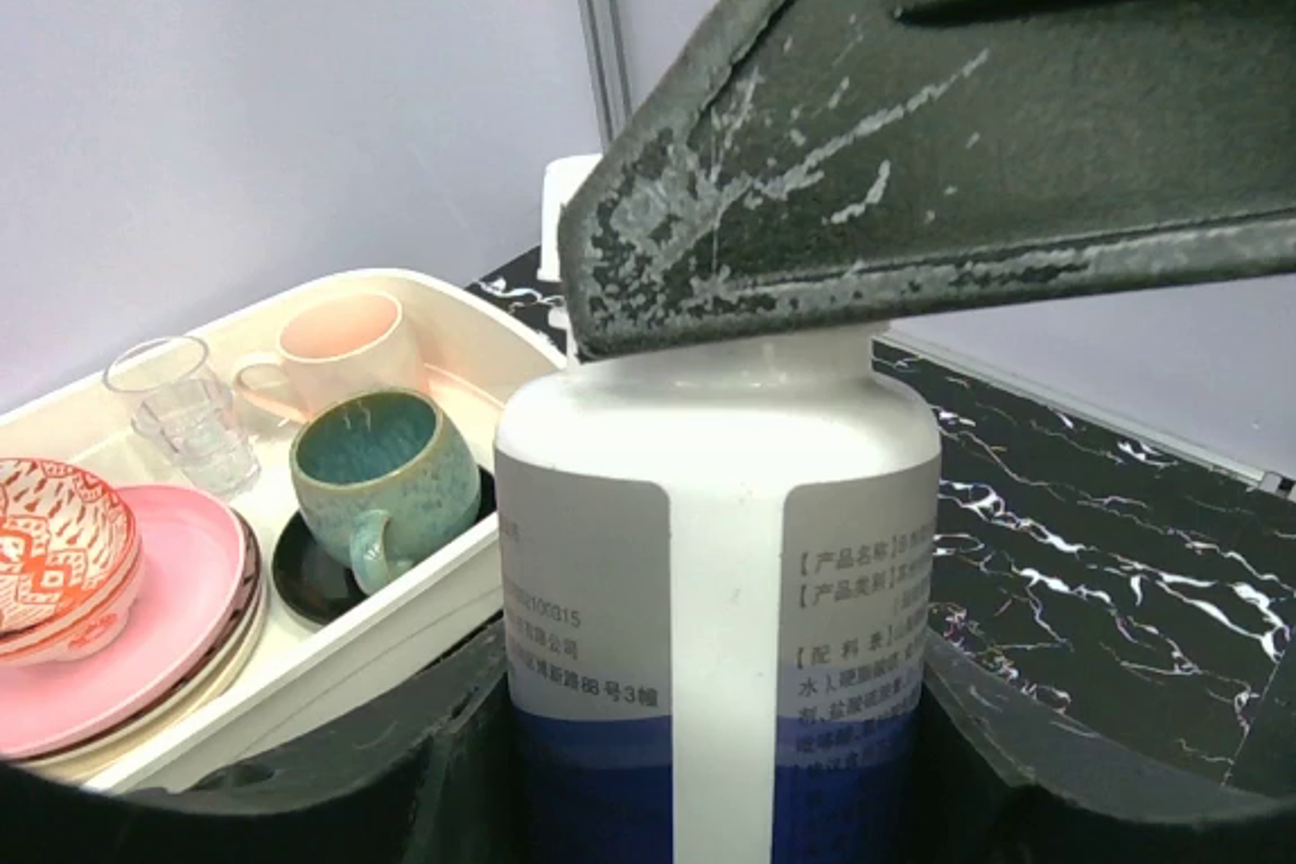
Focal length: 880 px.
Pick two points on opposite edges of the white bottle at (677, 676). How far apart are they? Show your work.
Physical span: about 4.5 cm
Edge pixels: (511, 686), (919, 663)
Span in pixels = sqrt((919 - 511)^2 + (686 - 663)^2) = 409 px
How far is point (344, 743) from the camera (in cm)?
8.4
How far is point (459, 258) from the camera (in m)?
0.79
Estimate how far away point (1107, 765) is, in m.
0.08
